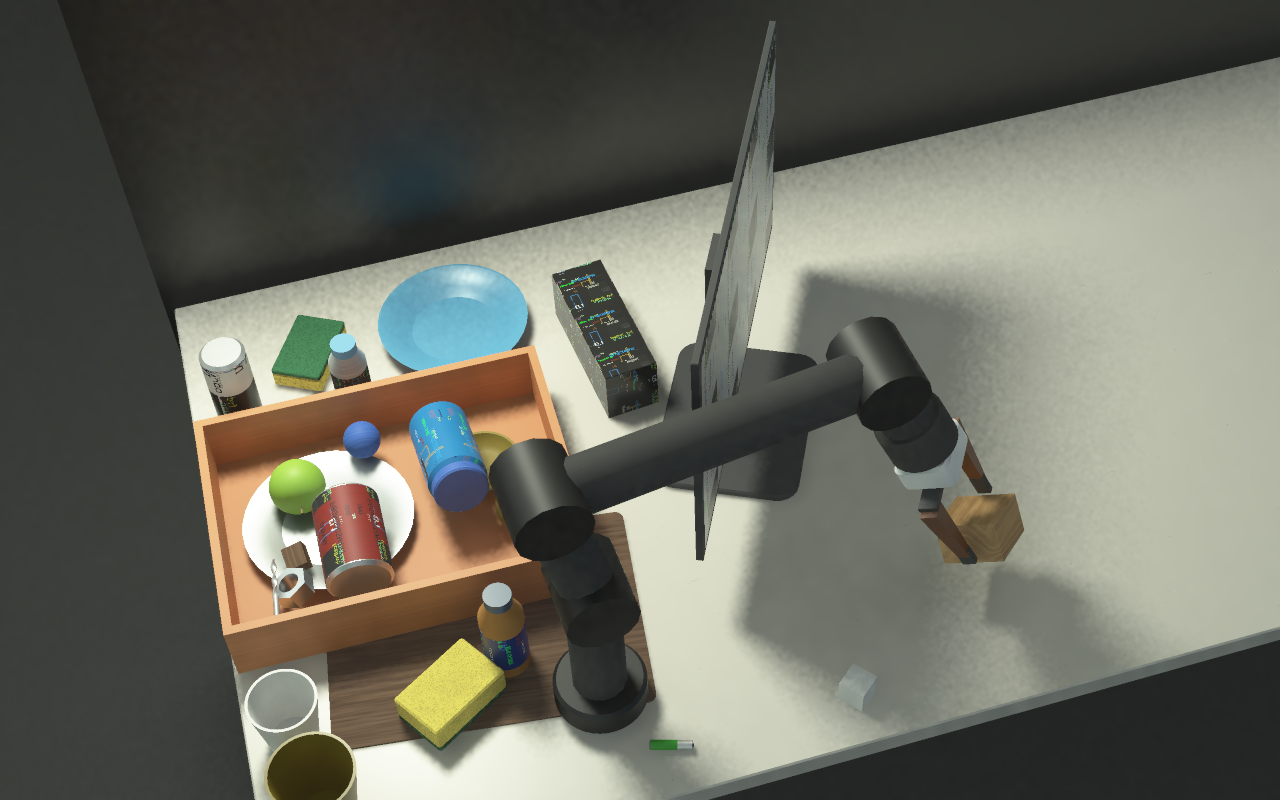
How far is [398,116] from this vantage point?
2179 mm

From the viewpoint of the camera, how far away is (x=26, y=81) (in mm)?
3844

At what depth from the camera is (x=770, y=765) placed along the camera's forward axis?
1.860m

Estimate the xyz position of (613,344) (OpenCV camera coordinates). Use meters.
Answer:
(-0.031, -0.065, 2.142)

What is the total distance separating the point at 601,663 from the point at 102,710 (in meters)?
1.321

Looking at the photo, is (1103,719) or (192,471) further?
(192,471)

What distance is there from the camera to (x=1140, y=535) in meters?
2.025

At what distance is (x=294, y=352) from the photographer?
221.6 centimetres

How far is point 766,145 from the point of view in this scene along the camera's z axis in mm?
2061

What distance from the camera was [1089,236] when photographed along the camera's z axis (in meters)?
2.326

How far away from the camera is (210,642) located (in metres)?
2.922

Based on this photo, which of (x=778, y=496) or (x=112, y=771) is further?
(x=112, y=771)

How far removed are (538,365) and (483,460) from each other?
12.7 centimetres

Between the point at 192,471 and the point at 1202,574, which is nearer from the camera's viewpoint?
the point at 1202,574

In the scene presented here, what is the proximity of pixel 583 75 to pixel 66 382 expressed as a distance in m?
1.493

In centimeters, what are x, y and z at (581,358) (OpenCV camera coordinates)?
(-7.1, -5.0, 220.7)

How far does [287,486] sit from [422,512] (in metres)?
0.155
